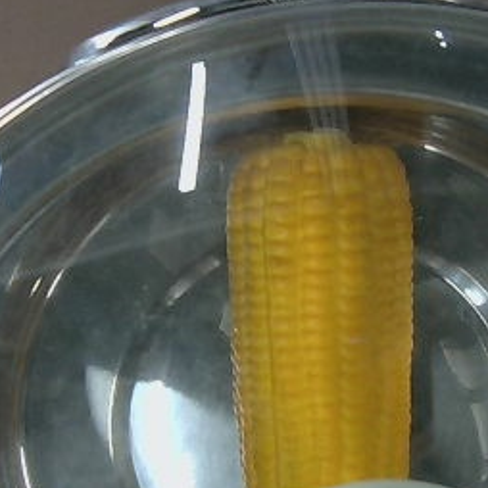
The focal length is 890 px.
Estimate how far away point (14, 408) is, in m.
0.238
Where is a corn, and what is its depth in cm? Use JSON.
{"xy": [321, 212], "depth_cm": 22.3}
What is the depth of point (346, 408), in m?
0.232
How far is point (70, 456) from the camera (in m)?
0.261
